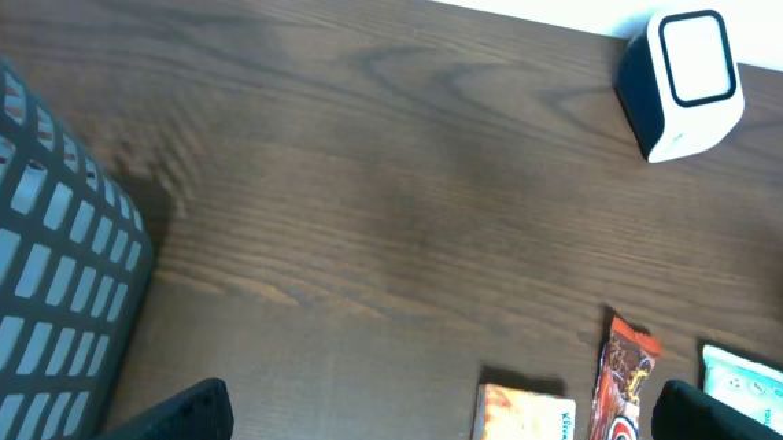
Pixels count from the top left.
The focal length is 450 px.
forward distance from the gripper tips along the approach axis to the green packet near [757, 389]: 20.2 cm
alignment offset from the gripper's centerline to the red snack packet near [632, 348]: Right by 15.8 cm; down by 16.1 cm
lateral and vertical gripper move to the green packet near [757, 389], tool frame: Right by 26.0 cm; down by 19.0 cm
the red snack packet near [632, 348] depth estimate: 36.2 cm
